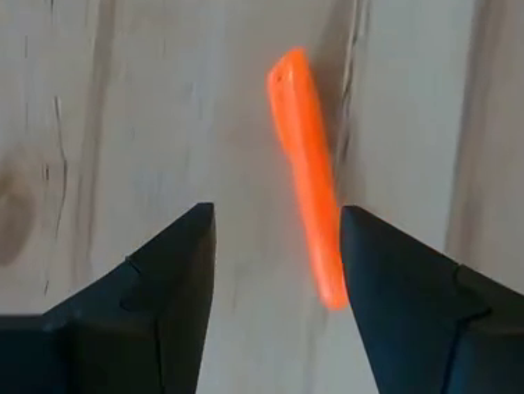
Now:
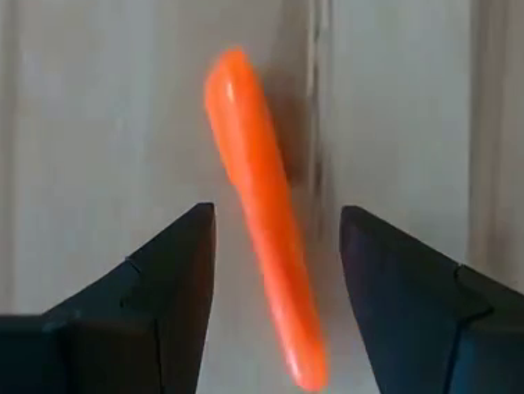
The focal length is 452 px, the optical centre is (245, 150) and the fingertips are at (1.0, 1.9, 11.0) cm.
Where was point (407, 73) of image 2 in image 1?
[419, 77]
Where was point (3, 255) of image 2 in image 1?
[89, 195]
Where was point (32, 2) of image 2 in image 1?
out of view
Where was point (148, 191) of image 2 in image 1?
[214, 156]
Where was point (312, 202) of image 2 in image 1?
[339, 167]
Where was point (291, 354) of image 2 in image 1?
[323, 282]
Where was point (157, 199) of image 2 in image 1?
[221, 165]
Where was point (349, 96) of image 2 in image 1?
[374, 92]
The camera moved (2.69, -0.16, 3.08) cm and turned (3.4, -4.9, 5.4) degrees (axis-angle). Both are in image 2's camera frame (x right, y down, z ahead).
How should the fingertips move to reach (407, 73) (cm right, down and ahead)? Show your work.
Same point in image 1: (419, 77)
Lens distortion: small
With the camera's turn undone = (419, 77) rotated by (-3.4, 4.9, -5.4) degrees = (456, 84)
Disparity in x = 456 - 407 = 49 px
Pixels from centre = 456 - 245 = 211 px
Depth = (focal length * move right - pixels from centre * move ahead) / disparity = (452 * 2.69 - 211 * 3.08) / 49 = (1215.88 - 649.88) / 49 = 566 / 49 = 11.6 cm
Right of the camera = (x - centre x) * depth / focal length = (407 - 245) * 11.6 / 452 = 4.2 cm
Down from the camera = (y - centre y) * depth / focal length = (73 - 150) * 11.6 / 452 = -2.0 cm
From the fingertips = (right, down, depth) - fingertips = (4.2, -2.0, 11.6) - (1.0, 1.9, 11.0) = (3.2, -3.9, 0.6) cm
Between the fingers? no
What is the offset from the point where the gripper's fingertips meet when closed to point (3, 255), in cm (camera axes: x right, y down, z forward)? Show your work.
Same point in image 1: (89, 195)
Lens distortion: small
With the camera's turn undone = (89, 195) rotated by (-3.4, 4.9, -5.4) degrees = (136, 233)
Disparity in x = 136 - 3 = 133 px
Pixels from centre = 136 - 245 = -109 px
Depth = (focal length * move right - pixels from centre * move ahead) / disparity = (452 * 2.69 - (-109) * 3.08) / 133 = (1215.88 - (-335.72)) / 133 = 1551.6 / 133 = 11.7 cm
Right of the camera = (x - centre x) * depth / focal length = (3 - 245) * 11.7 / 452 = -6.3 cm
Down from the camera = (y - centre y) * depth / focal length = (255 - 150) * 11.7 / 452 = 2.7 cm
From the fingertips = (right, down, depth) - fingertips = (-6.3, 2.7, 11.7) - (1.0, 1.9, 11.0) = (-7.3, 0.8, 0.7) cm
Between the fingers? no
